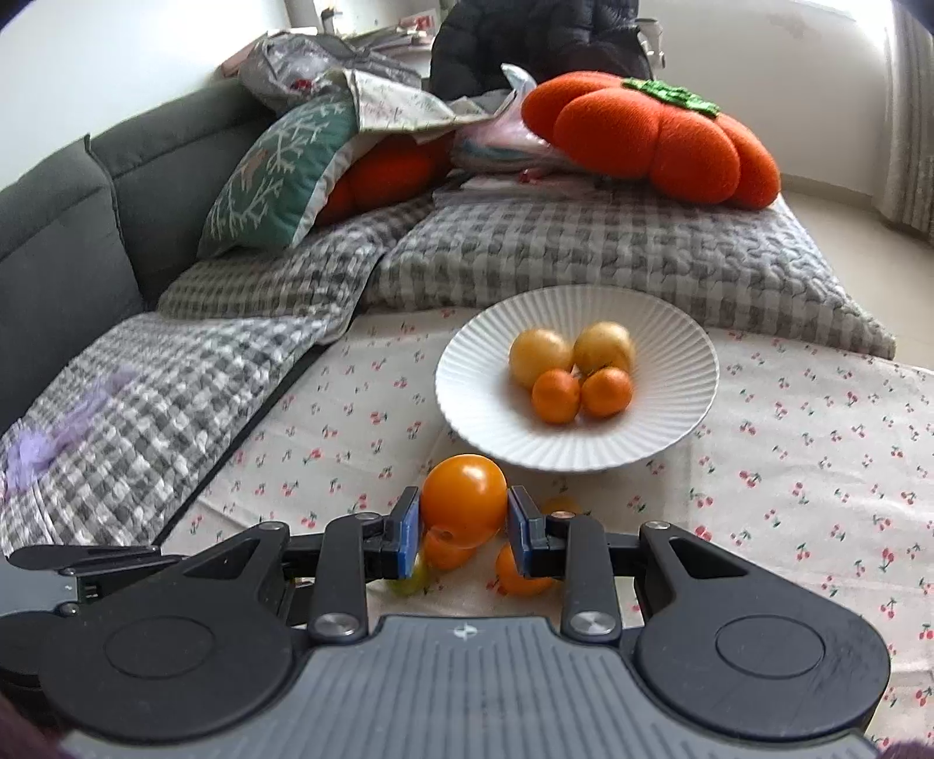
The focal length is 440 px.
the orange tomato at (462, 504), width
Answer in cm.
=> 2.7 centimetres
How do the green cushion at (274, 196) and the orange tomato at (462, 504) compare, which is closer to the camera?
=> the orange tomato
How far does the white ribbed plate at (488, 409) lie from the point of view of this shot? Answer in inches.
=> 12.5 inches
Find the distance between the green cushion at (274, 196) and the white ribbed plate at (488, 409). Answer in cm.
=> 44.3 centimetres
